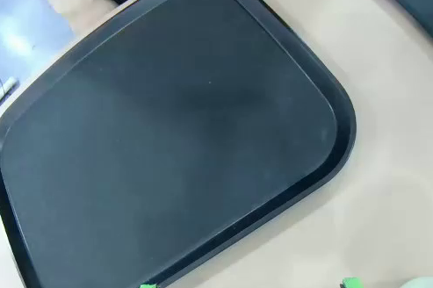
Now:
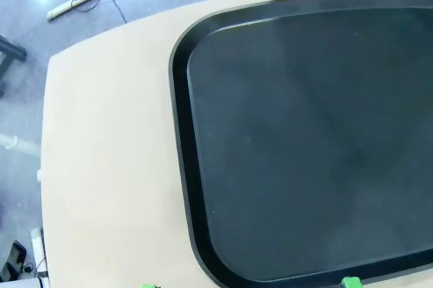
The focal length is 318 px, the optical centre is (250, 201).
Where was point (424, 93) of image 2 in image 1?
[167, 87]
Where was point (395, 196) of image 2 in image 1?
[161, 200]
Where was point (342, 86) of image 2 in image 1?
[94, 124]
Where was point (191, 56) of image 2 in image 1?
[0, 155]
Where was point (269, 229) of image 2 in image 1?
[75, 272]
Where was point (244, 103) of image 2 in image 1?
[35, 176]
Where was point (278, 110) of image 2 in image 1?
[56, 170]
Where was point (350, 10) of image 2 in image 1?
[95, 49]
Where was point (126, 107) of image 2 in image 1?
out of view
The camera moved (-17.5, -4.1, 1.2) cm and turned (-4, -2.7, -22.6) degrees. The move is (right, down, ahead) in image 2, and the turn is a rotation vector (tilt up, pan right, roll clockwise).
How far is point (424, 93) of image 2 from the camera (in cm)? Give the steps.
Match in image 1: (167, 87)
Lens distortion: too large to triangulate
Depth by eye ≈ 25.3 cm
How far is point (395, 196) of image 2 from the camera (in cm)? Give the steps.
Match in image 1: (161, 200)
Lens distortion: too large to triangulate
Depth by eye ≈ 24.9 cm
